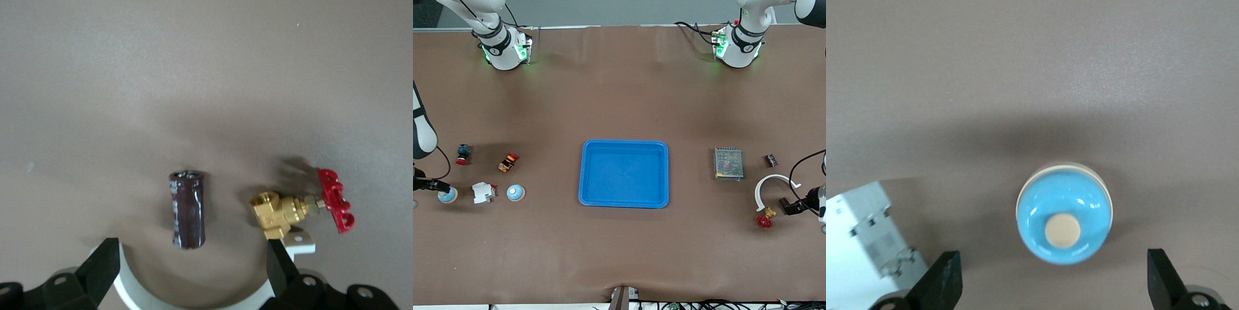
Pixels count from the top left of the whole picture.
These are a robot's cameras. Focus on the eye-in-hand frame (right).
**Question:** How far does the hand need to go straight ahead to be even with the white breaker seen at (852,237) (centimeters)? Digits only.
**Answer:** 2.2

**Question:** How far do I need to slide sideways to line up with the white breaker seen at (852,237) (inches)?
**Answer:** 4.7 to the left

